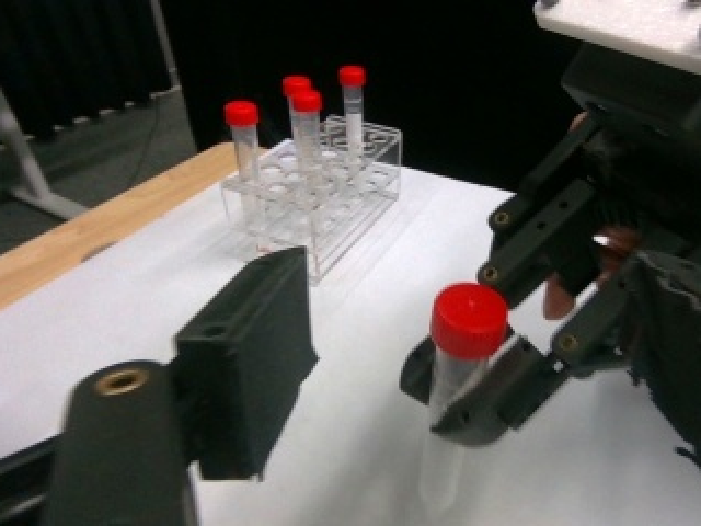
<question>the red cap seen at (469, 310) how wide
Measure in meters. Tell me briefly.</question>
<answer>0.021 m</answer>
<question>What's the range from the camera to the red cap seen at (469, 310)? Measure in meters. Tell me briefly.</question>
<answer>It's 0.134 m away.</answer>
